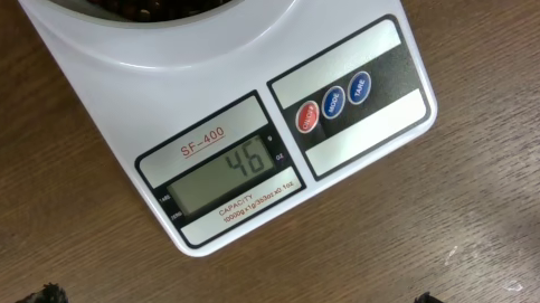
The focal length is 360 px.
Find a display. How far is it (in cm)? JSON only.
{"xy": [243, 162], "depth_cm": 18.0}
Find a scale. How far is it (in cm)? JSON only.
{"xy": [253, 97], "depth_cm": 17.2}
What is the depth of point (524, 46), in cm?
19.7
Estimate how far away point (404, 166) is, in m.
0.204
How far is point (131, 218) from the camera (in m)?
0.201
